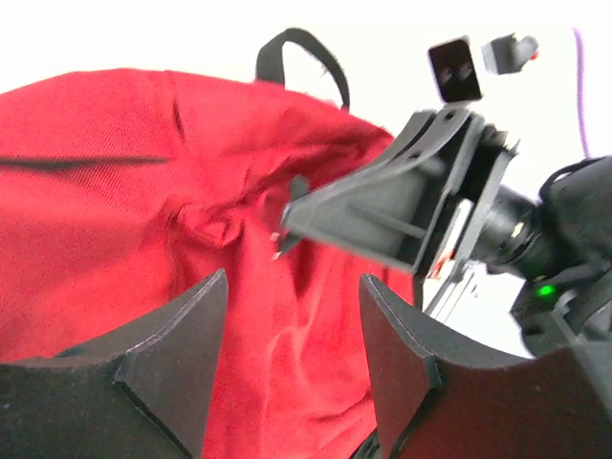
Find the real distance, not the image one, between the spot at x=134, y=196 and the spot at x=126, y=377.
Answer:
Around 0.139 m
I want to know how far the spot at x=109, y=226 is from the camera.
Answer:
Around 0.175 m
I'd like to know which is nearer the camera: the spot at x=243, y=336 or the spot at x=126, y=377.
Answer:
The spot at x=126, y=377
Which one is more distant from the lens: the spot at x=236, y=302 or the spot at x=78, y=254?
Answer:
The spot at x=236, y=302
